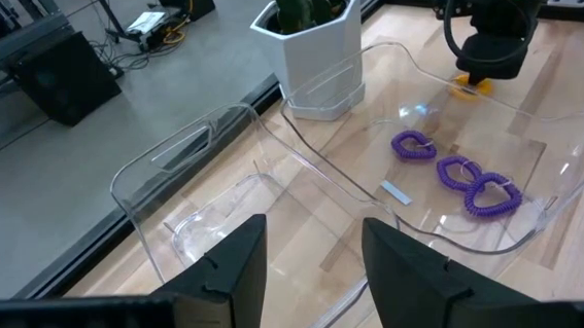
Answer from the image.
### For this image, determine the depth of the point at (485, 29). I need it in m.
From the lens, the point at (485, 29) is about 0.39 meters away.

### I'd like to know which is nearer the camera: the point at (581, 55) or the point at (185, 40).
Between the point at (581, 55) and the point at (185, 40), the one closer to the camera is the point at (581, 55).

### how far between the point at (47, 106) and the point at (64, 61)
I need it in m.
The point at (47, 106) and the point at (64, 61) sit about 0.34 meters from each other.

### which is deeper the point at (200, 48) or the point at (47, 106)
Depth comparison of the point at (200, 48) and the point at (47, 106): the farther is the point at (200, 48).

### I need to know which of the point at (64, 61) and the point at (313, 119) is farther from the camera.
Checking the point at (64, 61) against the point at (313, 119), the farther from the camera turns out to be the point at (64, 61).

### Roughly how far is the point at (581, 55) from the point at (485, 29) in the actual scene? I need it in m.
A straight line from the point at (581, 55) to the point at (485, 29) would be 0.19 meters long.

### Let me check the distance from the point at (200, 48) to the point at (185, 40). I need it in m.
The 3D distance between the point at (200, 48) and the point at (185, 40) comes to 0.28 meters.

